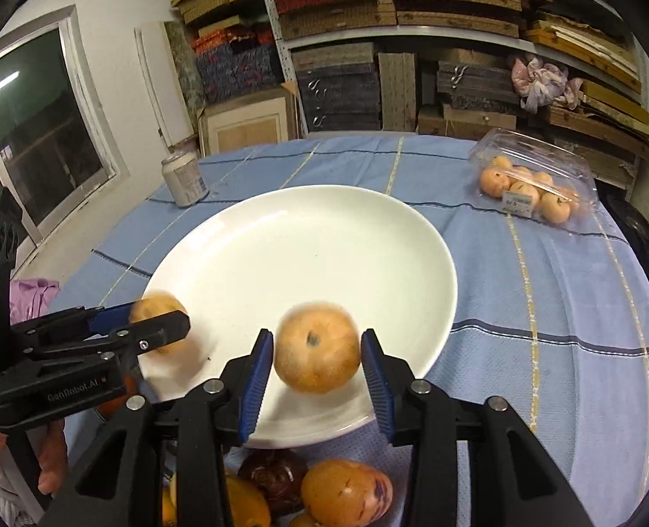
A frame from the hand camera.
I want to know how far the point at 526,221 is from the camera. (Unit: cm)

24.6 cm

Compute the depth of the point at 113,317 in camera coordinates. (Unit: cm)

14.5 cm

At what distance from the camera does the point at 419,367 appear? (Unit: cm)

12.6 cm

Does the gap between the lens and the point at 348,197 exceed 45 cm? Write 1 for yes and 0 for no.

0

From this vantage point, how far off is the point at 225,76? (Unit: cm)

119.1 cm

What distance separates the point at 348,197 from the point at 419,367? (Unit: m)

0.194 m

